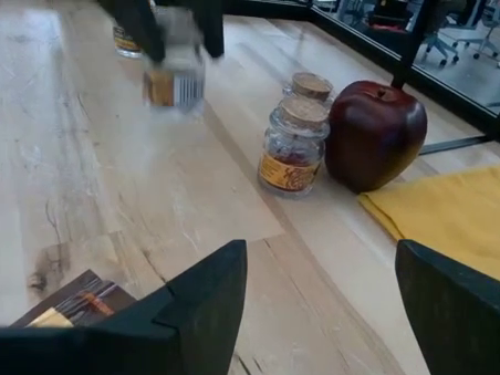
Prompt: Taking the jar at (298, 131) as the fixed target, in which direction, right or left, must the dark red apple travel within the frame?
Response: left

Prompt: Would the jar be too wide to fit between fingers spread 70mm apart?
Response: No.

